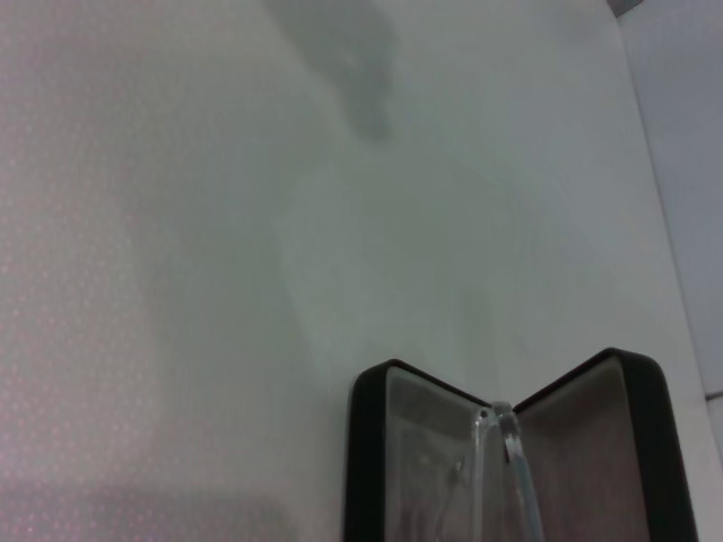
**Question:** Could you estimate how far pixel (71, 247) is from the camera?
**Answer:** Looks like 175 mm.

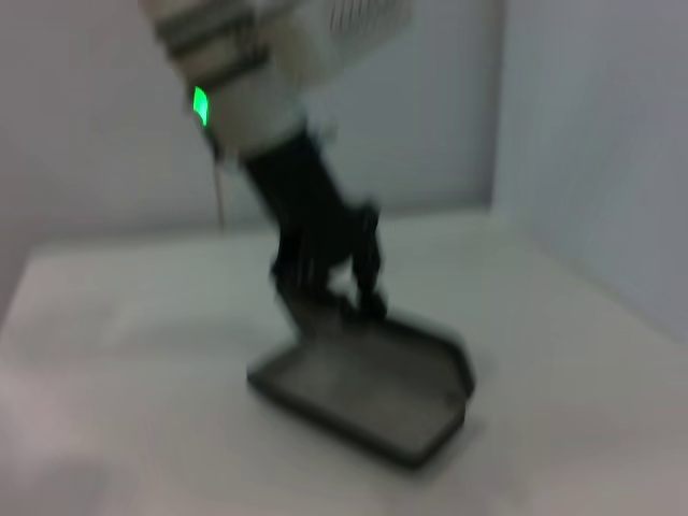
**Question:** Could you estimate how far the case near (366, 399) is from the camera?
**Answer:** Looks like 492 mm.

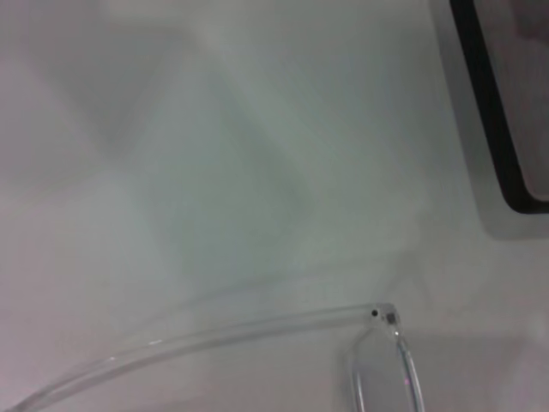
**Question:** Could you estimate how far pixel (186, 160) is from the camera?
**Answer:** Looks like 245 mm.

